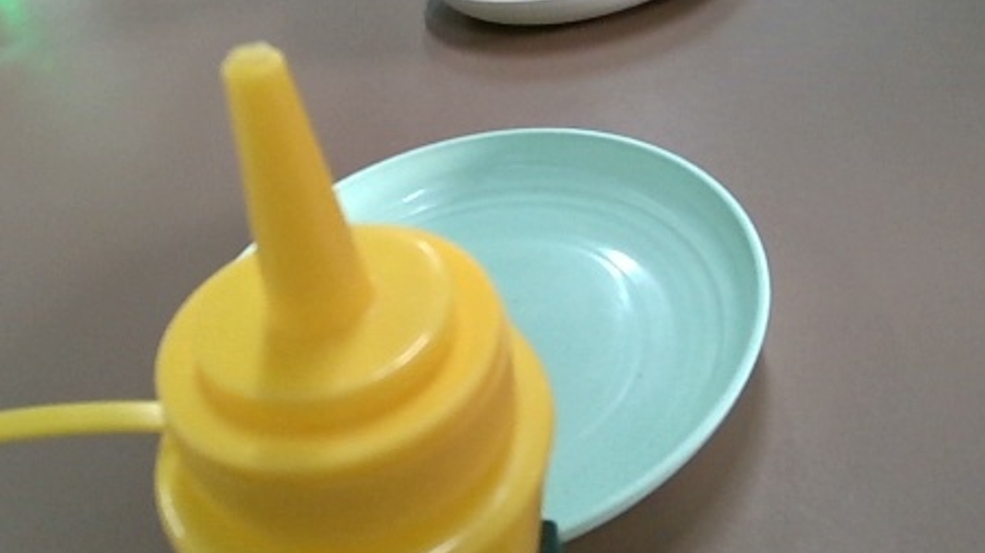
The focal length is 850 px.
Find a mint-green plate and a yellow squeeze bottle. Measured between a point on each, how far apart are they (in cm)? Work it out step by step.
Mint-green plate: at (622, 257), depth ≈ 30.8 cm
Yellow squeeze bottle: at (354, 399), depth ≈ 7.3 cm
Difference in the image plane ≈ 6.0 cm
Depth difference = 30.8 - 7.3 = 23.5 cm
Total distance = sqrt(difference in the image plane^2 + depth difference^2) = sqrt(6.0^2 + 23.5^2) = 24.3 cm
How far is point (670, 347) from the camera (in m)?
0.266
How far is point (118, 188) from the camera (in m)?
0.453
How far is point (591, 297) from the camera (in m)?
0.296
